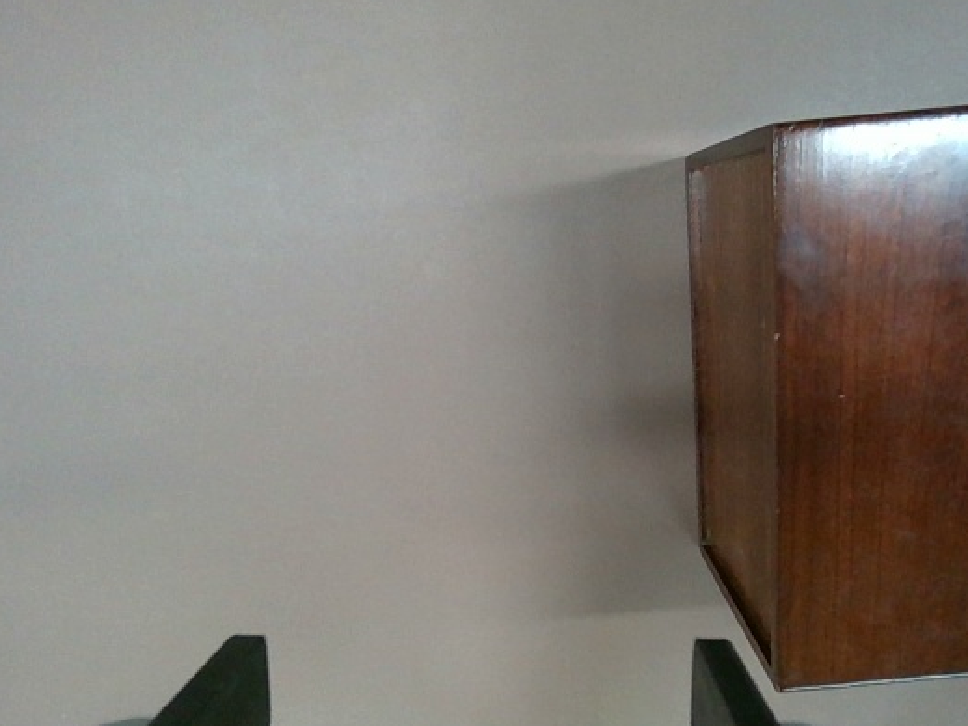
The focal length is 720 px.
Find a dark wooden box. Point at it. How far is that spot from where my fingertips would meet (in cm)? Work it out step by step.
Where the fingertips would meet: at (479, 677), depth: about 16.4 cm
Dark wooden box: at (939, 397), depth: about 41.8 cm
Ahead = object depth - fingertip depth = 41.8 - 16.4 = 25.4 cm
Right of the fingertips: about 25.2 cm
Down from the fingertips: about -6.6 cm
Distance = sqrt(ahead^2 + right^2 + down^2) = sqrt(25.4^2 + 25.2^2 + (-6.6)^2) = 36.4 cm
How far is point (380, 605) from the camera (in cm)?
68.8
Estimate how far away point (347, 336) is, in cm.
62.5
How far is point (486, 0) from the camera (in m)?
0.561
